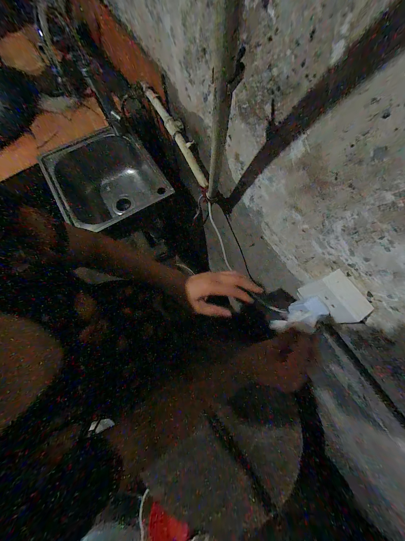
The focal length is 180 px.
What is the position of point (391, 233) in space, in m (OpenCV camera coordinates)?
(0.235, -0.045, 0.226)

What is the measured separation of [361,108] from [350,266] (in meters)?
0.21

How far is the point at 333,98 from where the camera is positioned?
0.700 feet

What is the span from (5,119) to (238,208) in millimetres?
896

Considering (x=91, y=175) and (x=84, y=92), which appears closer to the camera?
(x=84, y=92)

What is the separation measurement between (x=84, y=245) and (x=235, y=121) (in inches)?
25.37

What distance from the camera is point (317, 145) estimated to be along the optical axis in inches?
9.90

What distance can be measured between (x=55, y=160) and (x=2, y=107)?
0.18 metres

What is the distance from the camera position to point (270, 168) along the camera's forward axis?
343 millimetres

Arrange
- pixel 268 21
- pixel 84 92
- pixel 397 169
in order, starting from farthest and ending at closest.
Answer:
pixel 84 92, pixel 268 21, pixel 397 169

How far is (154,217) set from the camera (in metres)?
0.72

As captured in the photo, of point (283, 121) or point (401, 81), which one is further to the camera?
point (283, 121)

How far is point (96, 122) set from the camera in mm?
701

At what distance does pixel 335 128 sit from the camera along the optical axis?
224 mm

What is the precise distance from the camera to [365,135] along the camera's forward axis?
0.670 ft

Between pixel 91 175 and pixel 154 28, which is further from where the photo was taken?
pixel 91 175

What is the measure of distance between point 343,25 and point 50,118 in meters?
0.93

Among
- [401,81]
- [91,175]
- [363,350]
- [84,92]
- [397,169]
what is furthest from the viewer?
[91,175]

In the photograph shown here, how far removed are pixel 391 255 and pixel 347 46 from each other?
237 mm

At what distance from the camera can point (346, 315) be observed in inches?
12.24

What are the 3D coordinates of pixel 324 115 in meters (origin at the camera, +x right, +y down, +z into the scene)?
(0.153, -0.194, 0.229)

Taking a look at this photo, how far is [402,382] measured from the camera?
336mm

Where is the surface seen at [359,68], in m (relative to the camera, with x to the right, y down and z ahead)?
(0.158, -0.204, 0.184)
